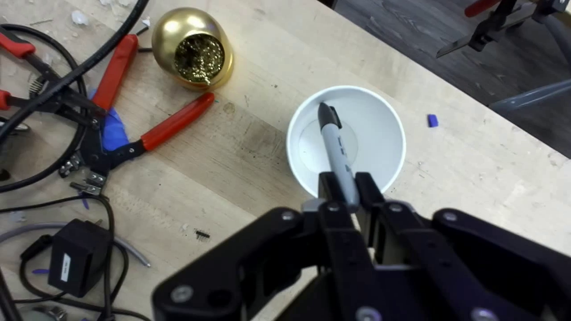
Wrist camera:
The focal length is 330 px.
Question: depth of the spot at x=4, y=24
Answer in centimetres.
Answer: 32.9 cm

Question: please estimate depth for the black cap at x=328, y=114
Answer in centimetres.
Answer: 20.2 cm

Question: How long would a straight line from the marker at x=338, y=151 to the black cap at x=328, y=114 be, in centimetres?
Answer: 3.3 cm

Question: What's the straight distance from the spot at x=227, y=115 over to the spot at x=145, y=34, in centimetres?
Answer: 11.8 cm

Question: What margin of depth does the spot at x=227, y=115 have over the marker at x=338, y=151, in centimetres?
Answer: 16.7 cm

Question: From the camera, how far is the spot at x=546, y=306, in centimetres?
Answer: 9.1 cm

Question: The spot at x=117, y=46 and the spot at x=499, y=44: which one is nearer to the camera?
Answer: the spot at x=117, y=46

